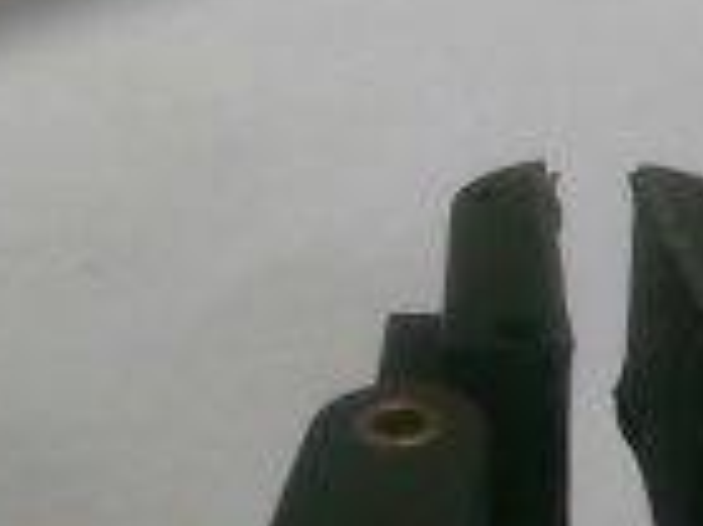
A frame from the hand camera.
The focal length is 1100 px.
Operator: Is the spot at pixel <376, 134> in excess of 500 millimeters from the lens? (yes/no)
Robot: no
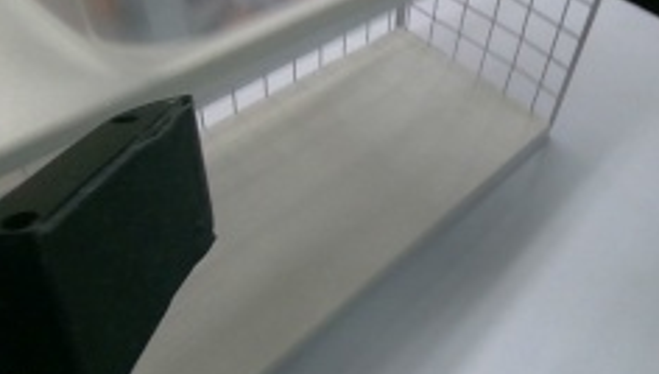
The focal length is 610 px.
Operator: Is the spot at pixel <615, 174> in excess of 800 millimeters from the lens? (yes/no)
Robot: no
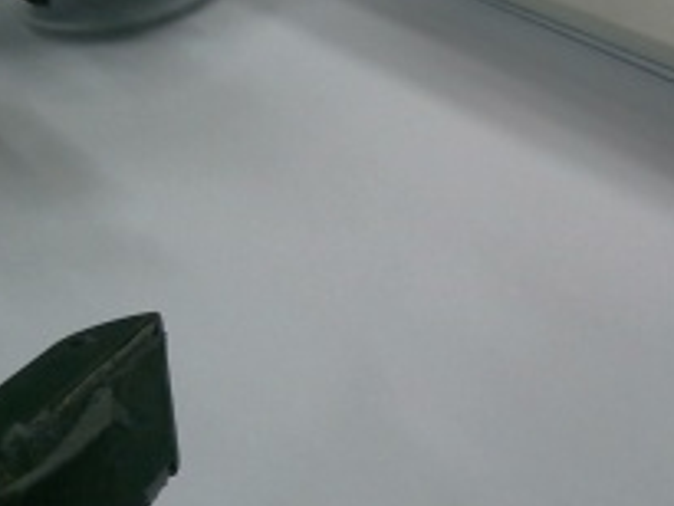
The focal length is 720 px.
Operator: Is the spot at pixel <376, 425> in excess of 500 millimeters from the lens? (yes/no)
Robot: no
